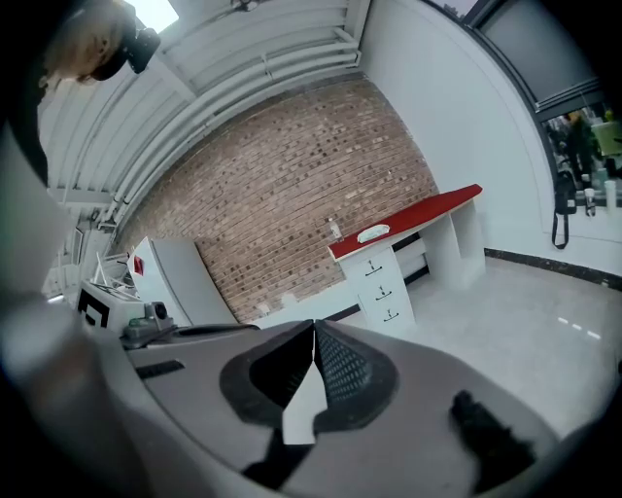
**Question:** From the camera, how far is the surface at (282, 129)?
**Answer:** about 126.1 cm

